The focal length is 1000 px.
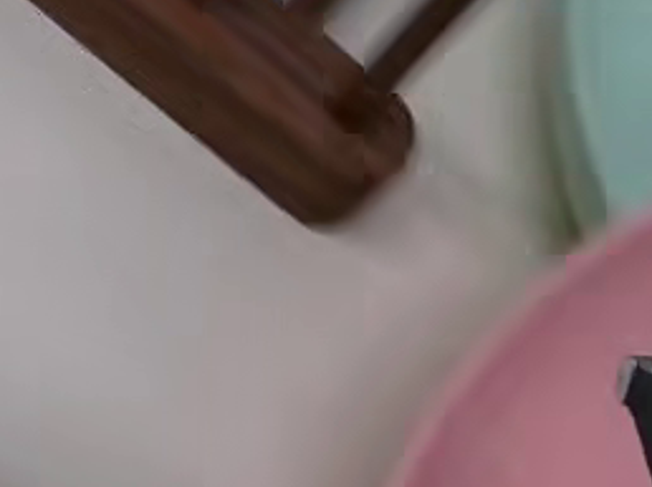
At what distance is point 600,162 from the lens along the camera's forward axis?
0.213 m

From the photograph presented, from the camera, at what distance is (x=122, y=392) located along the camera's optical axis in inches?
6.24

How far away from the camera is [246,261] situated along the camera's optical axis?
181mm

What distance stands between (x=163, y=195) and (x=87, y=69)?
0.093 ft

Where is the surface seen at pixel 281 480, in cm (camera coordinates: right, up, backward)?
(-0.7, -3.9, -16.3)

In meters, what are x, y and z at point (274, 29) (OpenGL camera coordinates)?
(-0.010, 0.039, -0.187)

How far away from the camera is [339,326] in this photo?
0.599 feet

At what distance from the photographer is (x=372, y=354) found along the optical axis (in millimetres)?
183

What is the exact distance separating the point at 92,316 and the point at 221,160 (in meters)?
0.043

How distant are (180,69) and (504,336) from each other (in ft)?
0.242

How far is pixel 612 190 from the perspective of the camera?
21.5 centimetres

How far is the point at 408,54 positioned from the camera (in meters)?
0.177

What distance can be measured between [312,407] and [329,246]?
0.033m

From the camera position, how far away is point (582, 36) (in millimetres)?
229

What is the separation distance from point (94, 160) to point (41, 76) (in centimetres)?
1.9

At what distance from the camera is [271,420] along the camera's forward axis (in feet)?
0.552

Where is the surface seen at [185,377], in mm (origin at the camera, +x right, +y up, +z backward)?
(-23, -22, -165)
